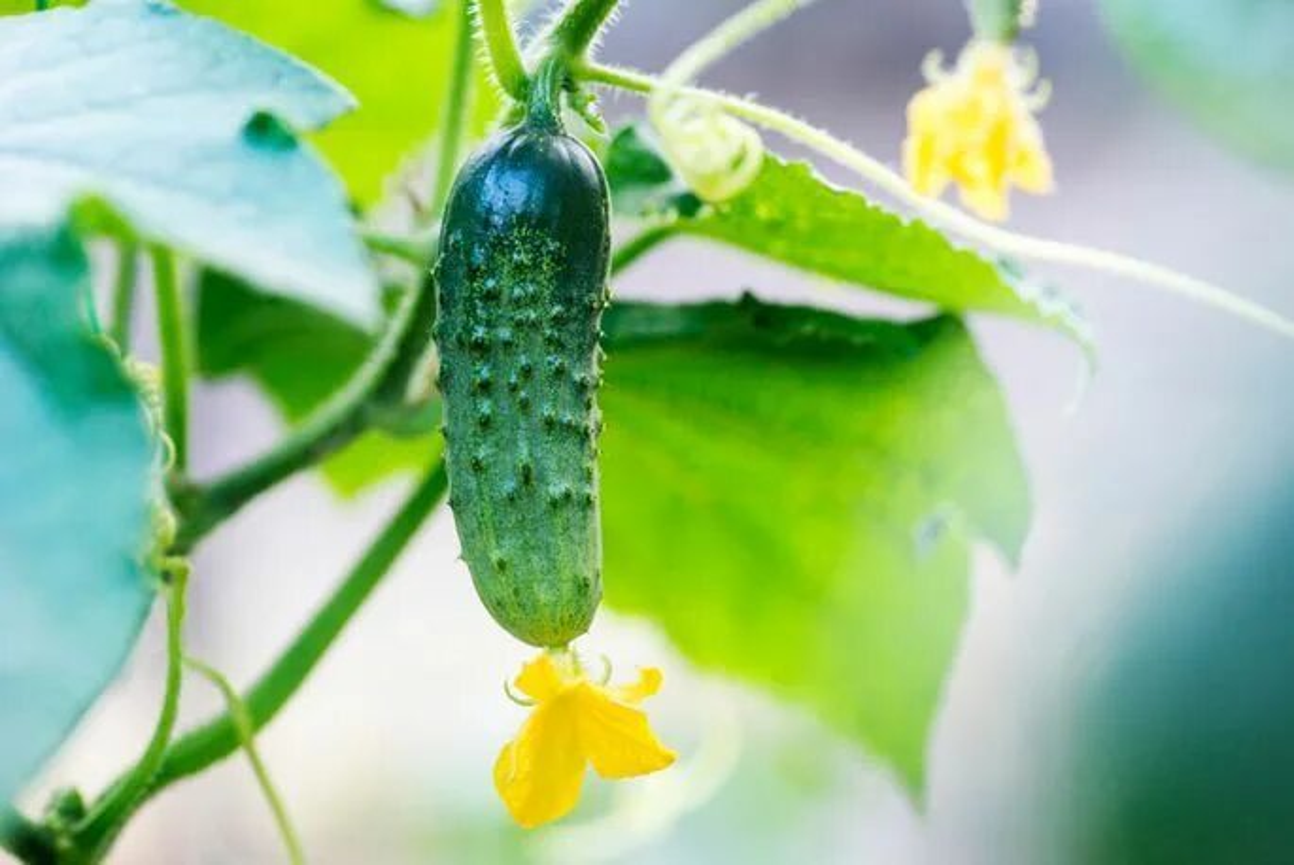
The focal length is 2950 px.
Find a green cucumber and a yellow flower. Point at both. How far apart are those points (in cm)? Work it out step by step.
Green cucumber: pixel (527, 376), depth ≈ 50.2 cm
Yellow flower: pixel (575, 737), depth ≈ 52.7 cm
Difference in the image plane ≈ 6.4 cm
Depth difference = 52.7 - 50.2 = 2.5 cm
Total distance = sqrt(difference in the image plane^2 + depth difference^2) = sqrt(6.4^2 + 2.5^2) = 6.9 cm
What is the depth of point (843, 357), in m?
0.640
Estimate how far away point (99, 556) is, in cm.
40.1
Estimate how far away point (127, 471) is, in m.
0.402
